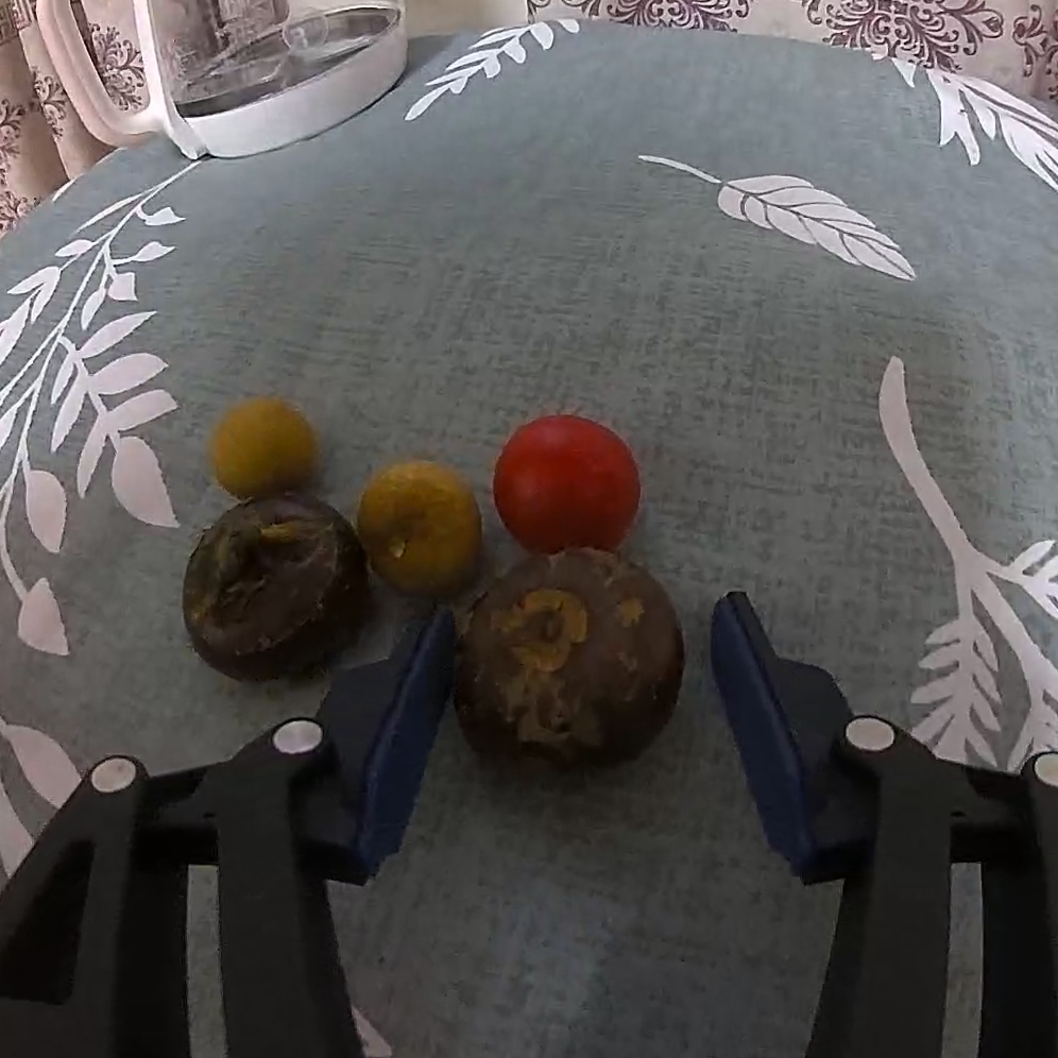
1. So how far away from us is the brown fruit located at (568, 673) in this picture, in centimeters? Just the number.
9.9
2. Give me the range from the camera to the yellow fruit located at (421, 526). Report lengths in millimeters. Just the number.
124
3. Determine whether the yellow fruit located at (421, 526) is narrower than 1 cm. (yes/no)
no
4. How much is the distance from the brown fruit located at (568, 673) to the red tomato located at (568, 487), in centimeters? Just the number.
3.8
